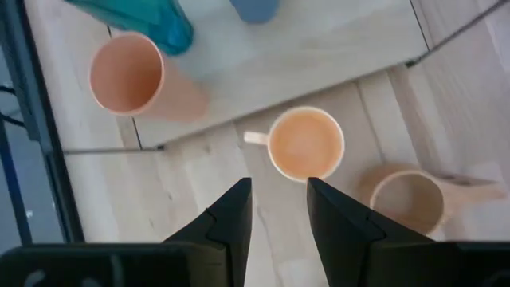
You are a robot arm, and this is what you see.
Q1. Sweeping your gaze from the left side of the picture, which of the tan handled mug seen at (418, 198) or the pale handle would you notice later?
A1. The tan handled mug.

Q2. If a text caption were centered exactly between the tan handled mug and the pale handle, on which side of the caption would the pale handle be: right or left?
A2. Left.

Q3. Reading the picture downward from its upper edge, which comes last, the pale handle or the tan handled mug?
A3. The tan handled mug.

